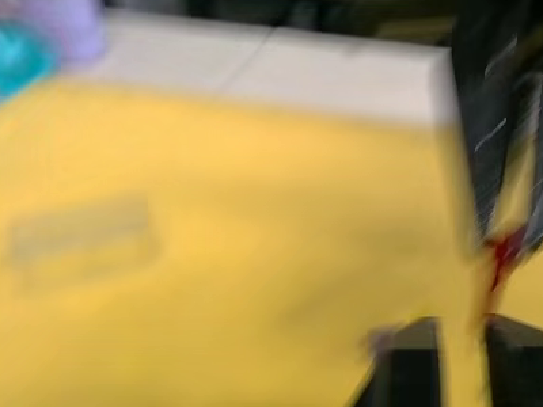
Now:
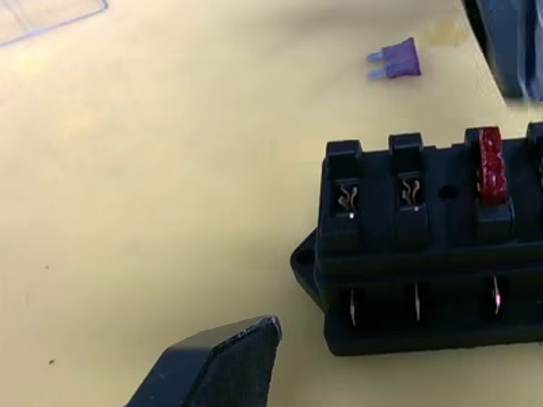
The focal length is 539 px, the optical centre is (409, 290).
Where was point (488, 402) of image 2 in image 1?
out of view
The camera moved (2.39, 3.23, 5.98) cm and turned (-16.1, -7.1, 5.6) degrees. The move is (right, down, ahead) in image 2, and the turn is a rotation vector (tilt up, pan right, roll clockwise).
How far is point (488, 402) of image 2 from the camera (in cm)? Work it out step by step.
In image 1: out of view, so can't triangulate
Estimated depth: about 12.3 cm
